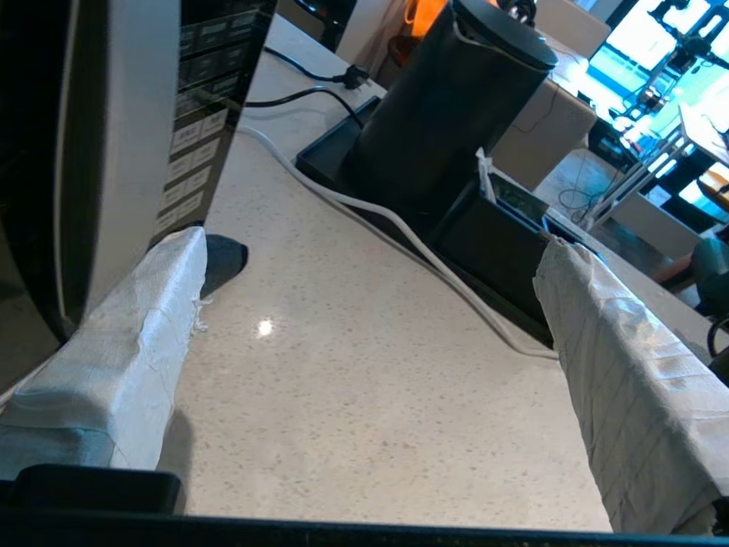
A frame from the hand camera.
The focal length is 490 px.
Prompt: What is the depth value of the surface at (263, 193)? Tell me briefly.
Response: Close to 49.3 centimetres.

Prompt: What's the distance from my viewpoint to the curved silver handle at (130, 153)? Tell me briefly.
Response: Estimated at 16.7 centimetres.

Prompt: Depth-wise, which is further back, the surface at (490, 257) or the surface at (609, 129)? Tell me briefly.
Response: I think the surface at (609, 129).

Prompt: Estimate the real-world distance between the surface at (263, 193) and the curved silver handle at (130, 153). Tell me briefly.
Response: I'd say 32.9 centimetres.

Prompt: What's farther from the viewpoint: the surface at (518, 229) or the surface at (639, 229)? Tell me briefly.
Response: The surface at (639, 229) is deeper.

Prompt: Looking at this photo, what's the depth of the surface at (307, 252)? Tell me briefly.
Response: The depth is 46.6 centimetres.

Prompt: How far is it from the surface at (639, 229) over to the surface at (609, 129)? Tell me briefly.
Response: My estimate is 105.6 centimetres.

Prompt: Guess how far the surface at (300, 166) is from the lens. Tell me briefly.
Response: Somewhere near 54.3 centimetres.

